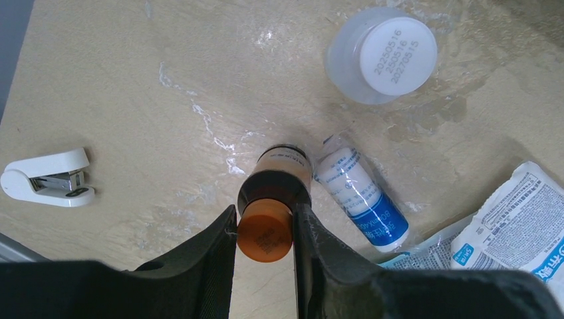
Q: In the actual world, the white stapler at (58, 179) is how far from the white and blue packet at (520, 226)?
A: about 35.5 cm
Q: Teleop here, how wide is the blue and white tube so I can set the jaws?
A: about 2.9 cm
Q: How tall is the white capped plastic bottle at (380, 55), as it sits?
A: about 10.0 cm
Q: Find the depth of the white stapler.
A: about 23.2 cm
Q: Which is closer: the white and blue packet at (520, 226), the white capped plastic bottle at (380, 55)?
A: the white capped plastic bottle
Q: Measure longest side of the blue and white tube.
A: about 8.4 cm
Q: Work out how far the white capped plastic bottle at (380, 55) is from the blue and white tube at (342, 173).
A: about 10.0 cm
